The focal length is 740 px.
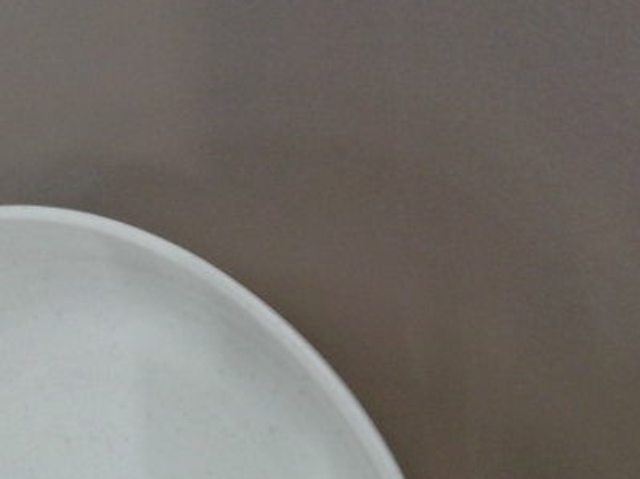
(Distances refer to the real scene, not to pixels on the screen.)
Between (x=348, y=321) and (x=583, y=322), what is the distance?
52 mm

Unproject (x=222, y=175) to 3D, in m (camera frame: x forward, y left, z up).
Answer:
(0.182, 0.023, 0.015)

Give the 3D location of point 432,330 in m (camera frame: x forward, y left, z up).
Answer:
(0.163, -0.025, -0.020)

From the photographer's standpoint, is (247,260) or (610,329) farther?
(247,260)

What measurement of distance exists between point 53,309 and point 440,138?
0.341ft

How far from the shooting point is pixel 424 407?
0.164 metres

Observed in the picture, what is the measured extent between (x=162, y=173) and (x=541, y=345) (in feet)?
0.327

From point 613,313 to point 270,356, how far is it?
2.97 inches

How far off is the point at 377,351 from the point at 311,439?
25mm

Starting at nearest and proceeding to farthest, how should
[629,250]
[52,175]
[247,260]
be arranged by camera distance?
[629,250] < [247,260] < [52,175]

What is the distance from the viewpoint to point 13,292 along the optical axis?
0.189 metres

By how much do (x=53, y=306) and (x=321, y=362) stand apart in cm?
7.3

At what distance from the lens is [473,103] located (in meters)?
0.158

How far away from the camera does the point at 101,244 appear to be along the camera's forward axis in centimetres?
17.0

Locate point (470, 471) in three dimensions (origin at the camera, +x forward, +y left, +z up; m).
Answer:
(0.161, -0.034, -0.052)

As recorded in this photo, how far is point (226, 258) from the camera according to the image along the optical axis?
18.2cm

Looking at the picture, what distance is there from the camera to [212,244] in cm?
18.3

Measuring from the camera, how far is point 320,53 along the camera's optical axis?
0.561ft

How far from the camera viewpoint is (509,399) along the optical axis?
157mm

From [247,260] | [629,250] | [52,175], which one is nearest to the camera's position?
[629,250]

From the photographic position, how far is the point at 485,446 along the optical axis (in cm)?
15.9

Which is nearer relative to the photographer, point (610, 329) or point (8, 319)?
point (610, 329)

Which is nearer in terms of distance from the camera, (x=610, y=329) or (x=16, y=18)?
(x=610, y=329)
